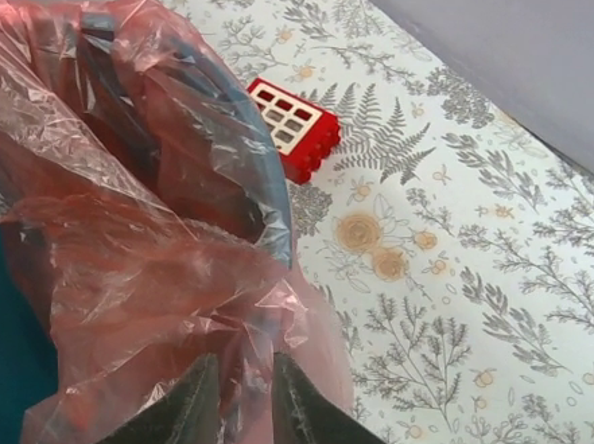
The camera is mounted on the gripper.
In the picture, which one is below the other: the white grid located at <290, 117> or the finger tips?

the finger tips

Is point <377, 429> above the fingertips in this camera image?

no

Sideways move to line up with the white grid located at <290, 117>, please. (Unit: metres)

right by 0.037

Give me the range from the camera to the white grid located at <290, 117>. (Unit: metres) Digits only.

0.489

